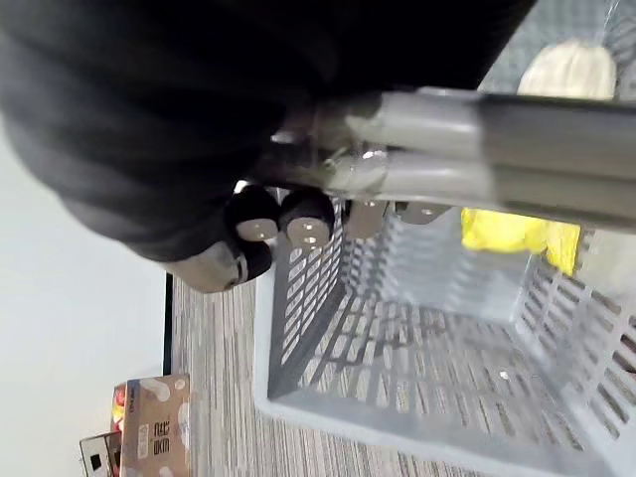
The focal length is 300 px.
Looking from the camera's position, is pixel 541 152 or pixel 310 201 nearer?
pixel 541 152

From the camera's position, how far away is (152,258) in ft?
0.266

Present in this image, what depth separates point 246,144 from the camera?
0.202 feet

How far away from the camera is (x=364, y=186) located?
0.259ft

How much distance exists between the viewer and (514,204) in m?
0.071

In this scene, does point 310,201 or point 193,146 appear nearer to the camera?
point 193,146

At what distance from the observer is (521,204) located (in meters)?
0.070

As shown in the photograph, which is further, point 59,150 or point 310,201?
point 310,201

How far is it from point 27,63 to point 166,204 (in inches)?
1.12

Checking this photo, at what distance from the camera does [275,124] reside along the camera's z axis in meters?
0.063

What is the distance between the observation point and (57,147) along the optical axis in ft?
0.164

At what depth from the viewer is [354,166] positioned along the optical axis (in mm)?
78

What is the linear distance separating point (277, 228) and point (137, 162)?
4.7 centimetres

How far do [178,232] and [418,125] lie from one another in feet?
0.197

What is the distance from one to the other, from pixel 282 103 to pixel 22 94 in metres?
0.042

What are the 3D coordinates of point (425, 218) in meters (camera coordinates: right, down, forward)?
(0.036, -0.010, 0.096)

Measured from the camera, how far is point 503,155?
0.212ft

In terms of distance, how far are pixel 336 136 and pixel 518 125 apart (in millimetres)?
38

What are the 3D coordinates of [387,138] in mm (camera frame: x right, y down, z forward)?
(18, -26, 72)

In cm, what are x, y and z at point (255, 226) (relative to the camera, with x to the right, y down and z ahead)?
(-1.7, -0.7, 9.3)

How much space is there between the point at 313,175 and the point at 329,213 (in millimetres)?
15
